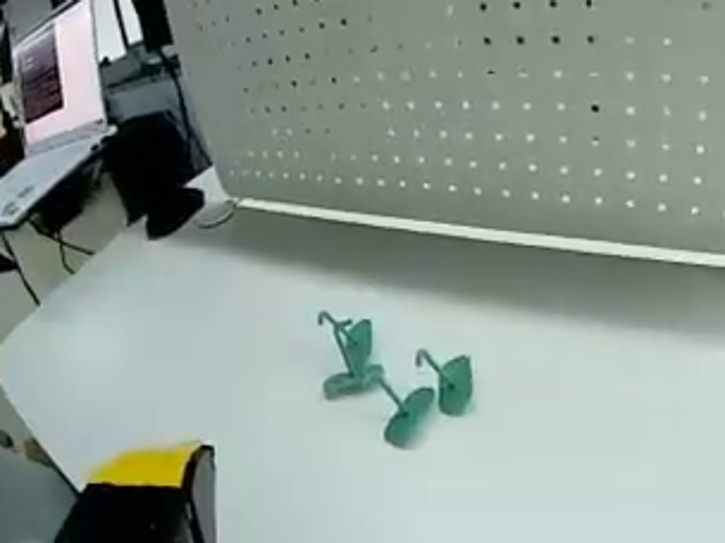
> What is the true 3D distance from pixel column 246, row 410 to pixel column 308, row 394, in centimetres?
5.0 cm.
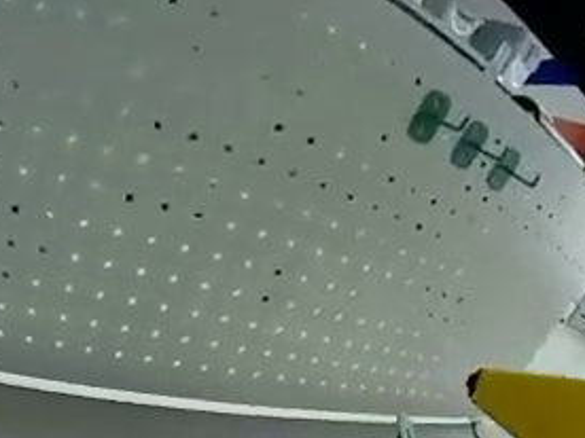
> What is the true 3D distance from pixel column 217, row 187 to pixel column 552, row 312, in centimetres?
46.5 cm.
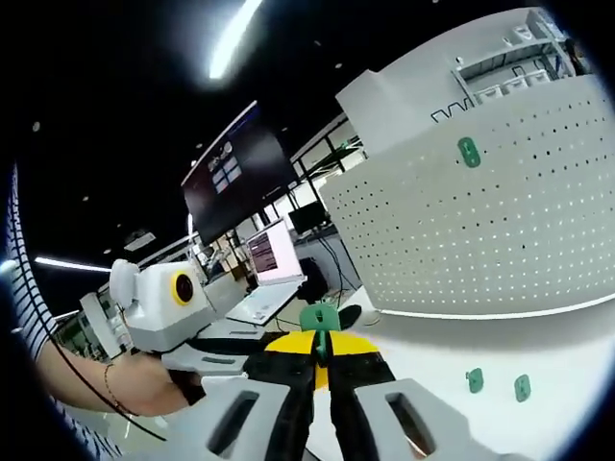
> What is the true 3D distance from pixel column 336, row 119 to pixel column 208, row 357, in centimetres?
418.0 cm.
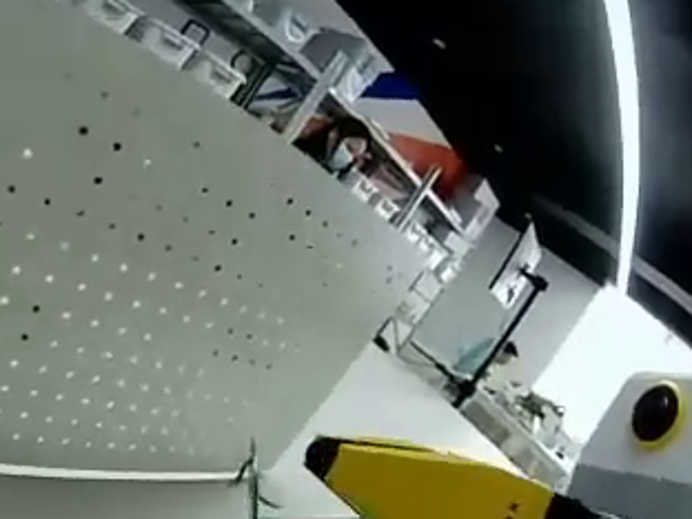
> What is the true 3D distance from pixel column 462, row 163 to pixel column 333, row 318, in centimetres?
477.7 cm.
